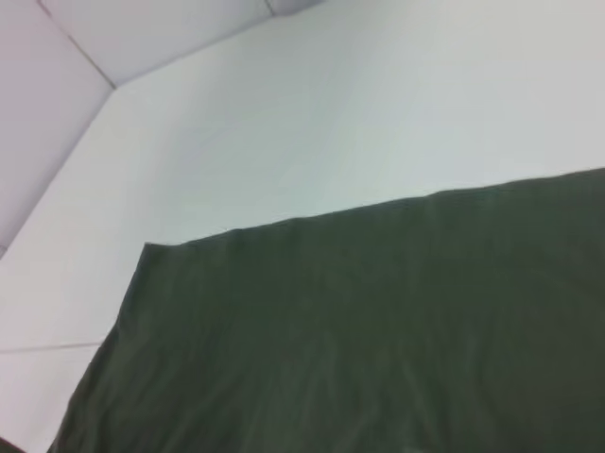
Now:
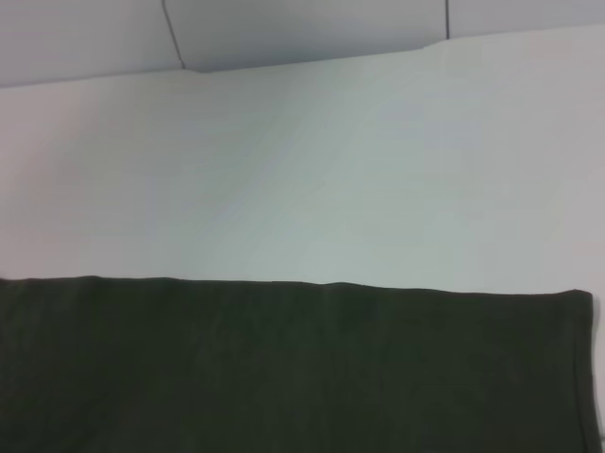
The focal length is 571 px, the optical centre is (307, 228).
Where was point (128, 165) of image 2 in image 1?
[244, 125]
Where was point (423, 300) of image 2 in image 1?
[521, 190]
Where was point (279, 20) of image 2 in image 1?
out of view
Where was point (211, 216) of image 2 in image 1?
[320, 155]
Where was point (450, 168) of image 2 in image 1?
[540, 49]
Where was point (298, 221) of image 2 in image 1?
[397, 141]
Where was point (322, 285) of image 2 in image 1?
[426, 196]
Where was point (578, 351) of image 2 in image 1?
out of view
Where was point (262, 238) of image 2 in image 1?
[367, 165]
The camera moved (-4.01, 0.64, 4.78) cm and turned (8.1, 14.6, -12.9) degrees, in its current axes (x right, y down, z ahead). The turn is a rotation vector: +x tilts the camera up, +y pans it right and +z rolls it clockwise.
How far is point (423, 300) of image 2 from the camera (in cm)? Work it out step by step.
Same point in image 1: (521, 190)
Lens distortion: small
With the camera's turn undone = (521, 190) rotated by (-8.1, -14.6, 12.9) degrees = (362, 301)
Parallax in x = 362 - 423 = -61 px
Pixels from centre = 362 - 307 = 55 px
Depth = (focal length * move right - pixels from centre * move ahead) / parallax = (571 * (-4.01) - 55 * 4.78) / (-61) = (-2289.71 - 262.9) / (-61) = -2552.61 / (-61) = 41.8 cm
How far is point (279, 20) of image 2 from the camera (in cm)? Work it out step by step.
Same point in image 1: out of view, so can't triangulate
Depth by eye ≈ 83.0 cm
